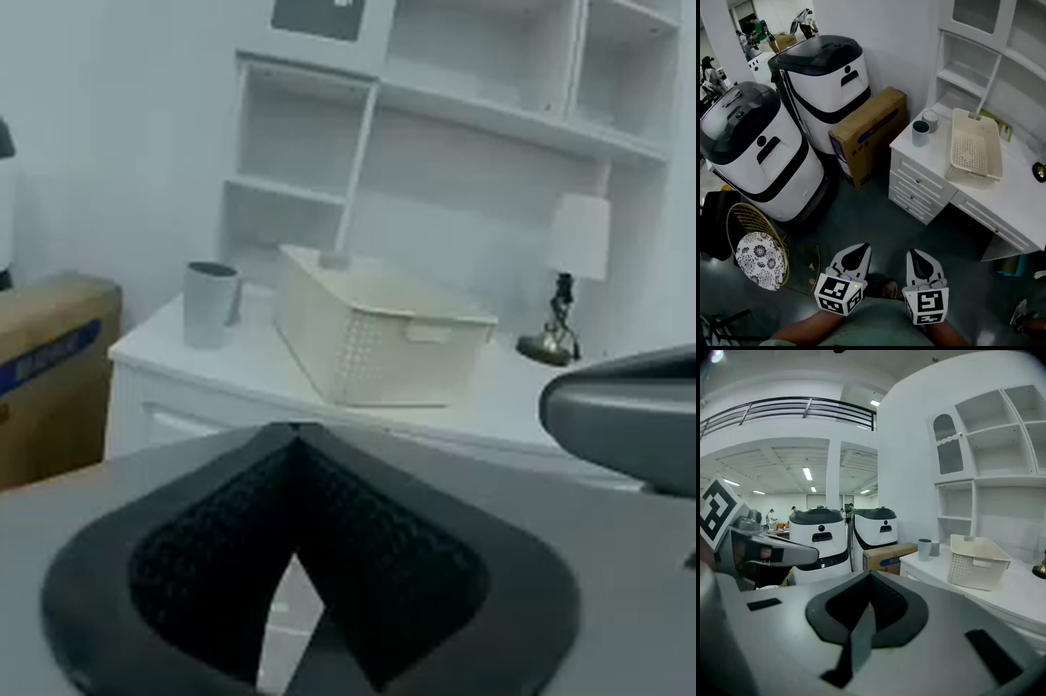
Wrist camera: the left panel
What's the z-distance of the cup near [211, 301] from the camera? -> 61.1 cm
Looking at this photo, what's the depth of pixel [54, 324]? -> 78.5 cm
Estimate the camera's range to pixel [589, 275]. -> 91.8 cm
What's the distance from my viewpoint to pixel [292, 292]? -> 72.8 cm
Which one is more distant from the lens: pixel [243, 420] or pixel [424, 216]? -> Pixel [424, 216]
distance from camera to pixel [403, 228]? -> 111.1 cm
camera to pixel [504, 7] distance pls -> 85.6 cm
